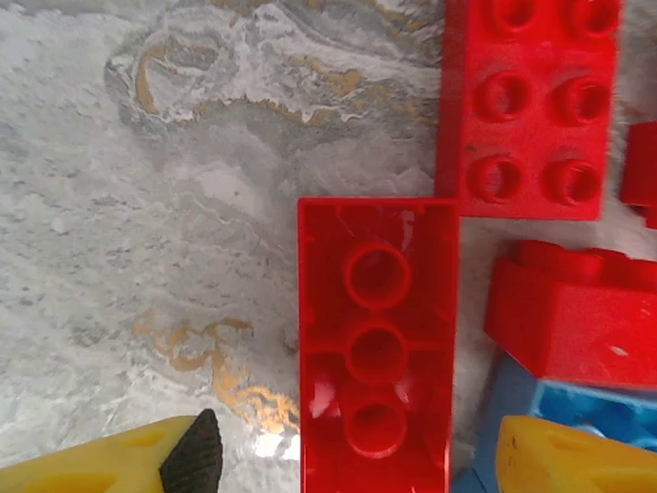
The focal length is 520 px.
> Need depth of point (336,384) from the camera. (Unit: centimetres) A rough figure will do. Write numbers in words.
Twelve centimetres
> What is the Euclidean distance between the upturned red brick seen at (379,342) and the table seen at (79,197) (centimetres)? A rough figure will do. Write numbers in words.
Seven centimetres
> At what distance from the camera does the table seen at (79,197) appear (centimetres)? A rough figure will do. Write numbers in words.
Twelve centimetres
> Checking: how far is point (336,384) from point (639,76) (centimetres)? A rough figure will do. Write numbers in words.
Ten centimetres
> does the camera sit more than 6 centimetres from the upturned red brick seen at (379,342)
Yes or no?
Yes
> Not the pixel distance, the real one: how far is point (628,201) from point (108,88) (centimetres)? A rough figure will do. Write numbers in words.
Twelve centimetres
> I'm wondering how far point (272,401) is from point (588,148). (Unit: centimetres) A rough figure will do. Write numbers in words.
Nine centimetres
